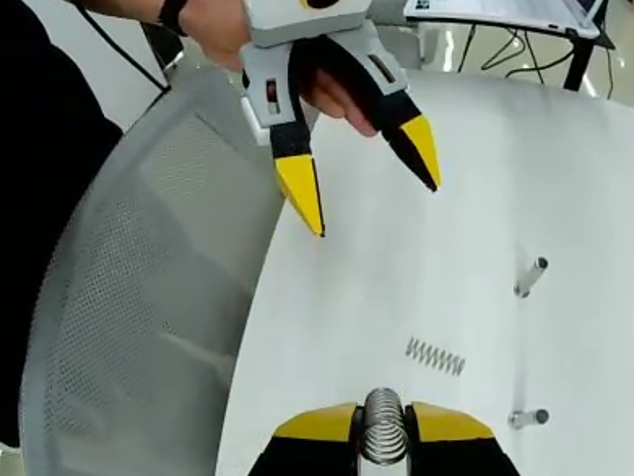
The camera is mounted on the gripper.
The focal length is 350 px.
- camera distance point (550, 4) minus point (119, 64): -5 feet
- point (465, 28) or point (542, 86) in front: Point (542, 86)
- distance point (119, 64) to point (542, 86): 8 feet
